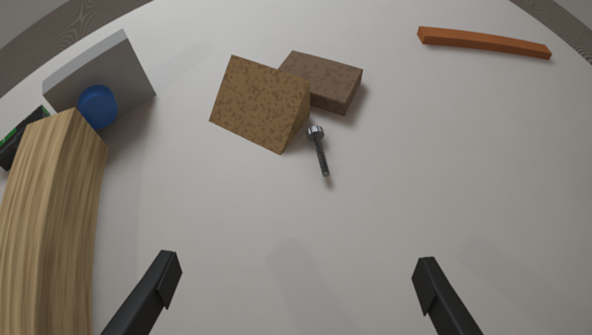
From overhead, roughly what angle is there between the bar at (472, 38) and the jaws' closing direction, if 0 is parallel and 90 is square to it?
4°
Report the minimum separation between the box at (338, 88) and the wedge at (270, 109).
0.5cm
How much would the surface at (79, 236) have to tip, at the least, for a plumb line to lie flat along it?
0°
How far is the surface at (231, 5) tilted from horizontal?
0°
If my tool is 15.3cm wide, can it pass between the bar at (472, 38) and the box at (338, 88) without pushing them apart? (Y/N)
N
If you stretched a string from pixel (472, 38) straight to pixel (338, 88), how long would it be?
18.0cm
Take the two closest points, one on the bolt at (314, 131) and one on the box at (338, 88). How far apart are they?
2.2cm
